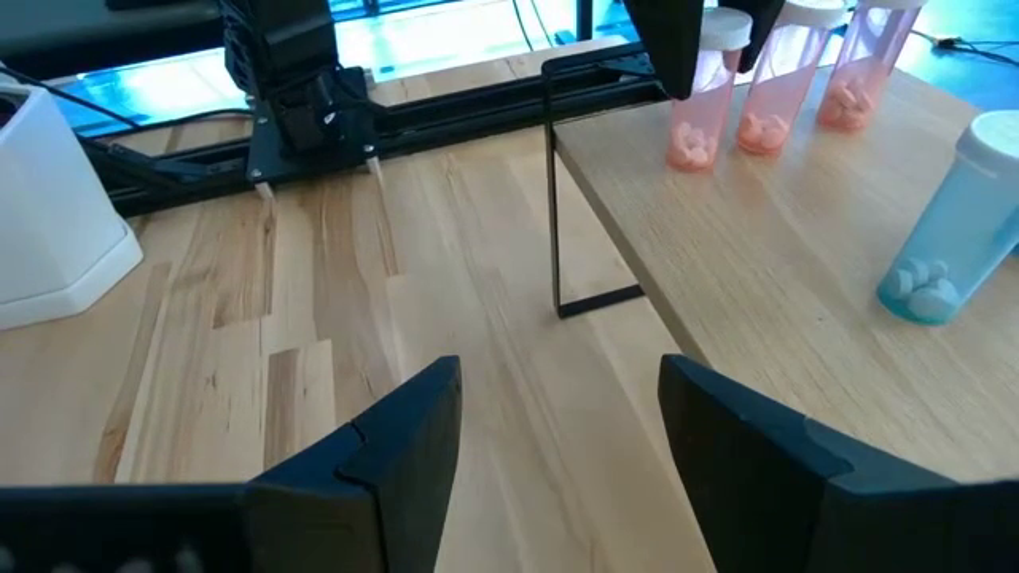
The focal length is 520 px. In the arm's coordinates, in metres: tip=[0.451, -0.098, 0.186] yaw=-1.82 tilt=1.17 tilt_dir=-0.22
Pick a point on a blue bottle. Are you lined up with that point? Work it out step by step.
Blue bottle: pixel (956, 223)
Going straight down, the gripper lands: below the picture
Gap right in the picture ≈ 0.111 m
Gap up in the picture ≈ 0.050 m
Picture right, in the arm's axes = (cos(yaw), sin(yaw)) = (cos(-1.82), sin(-1.82)) = (-0.247, -0.969)
Picture up, in the arm's axes = (-sin(yaw), cos(yaw)) = (0.969, -0.247)
Move = gap right × picture right + gap up × picture up = 0.111 × (-0.247, -0.969) + 0.050 × (0.969, -0.247) = (0.021, -0.120) m
New position = tip + move = (0.451, -0.098) + (0.021, -0.120) = (0.472, -0.218) m
Distance to move = √(0.021² + (-0.120)²) = 0.122 m
Lined up (within 0.02 m)? 0.122 ≥ 0.02, so no
